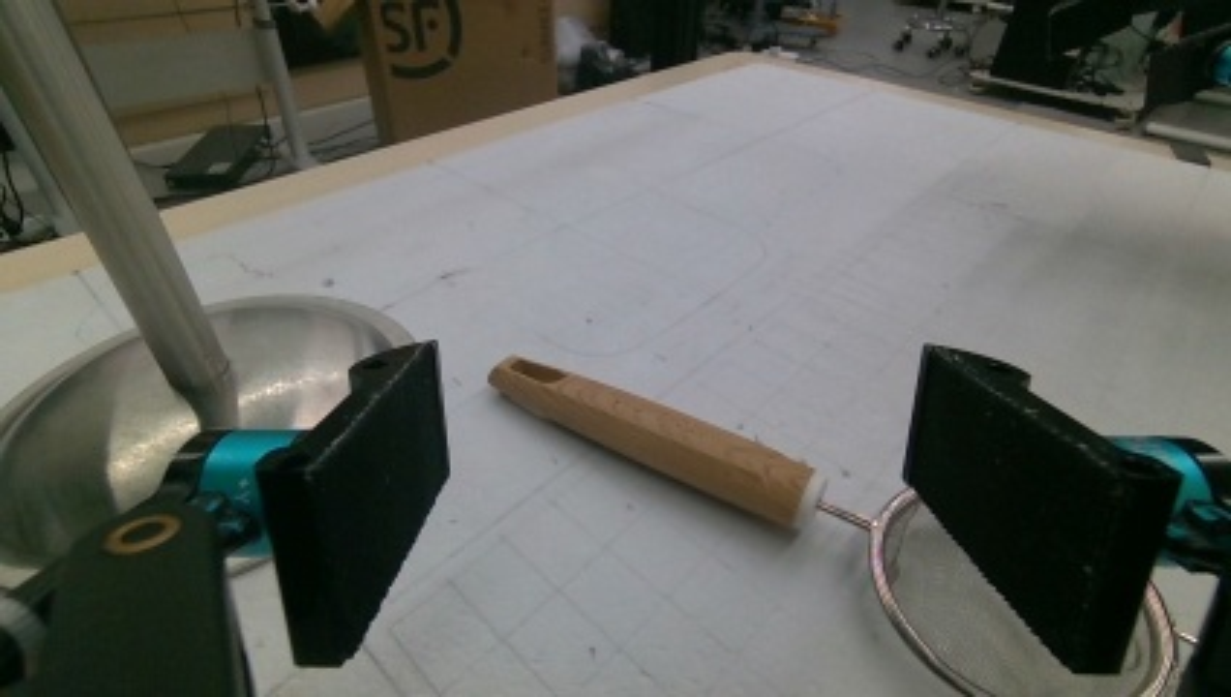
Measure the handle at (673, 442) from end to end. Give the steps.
Actual size: about 12.1 cm
Opposite edges: (497, 363), (818, 507)
Size in pixels = sqrt((818 - 497)^2 + (507 - 363)^2) = 352 px
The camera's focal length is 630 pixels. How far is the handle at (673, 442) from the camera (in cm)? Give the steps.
Depth = focal length * actual size / size in pixels = 630 * 12.1 / 352 = 21.7 cm
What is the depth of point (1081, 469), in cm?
6.8
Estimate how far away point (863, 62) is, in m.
3.195
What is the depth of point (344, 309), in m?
0.274
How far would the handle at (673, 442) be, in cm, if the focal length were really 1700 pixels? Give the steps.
Depth = focal length * actual size / size in pixels = 1700 * 12.1 / 352 = 58.4 cm
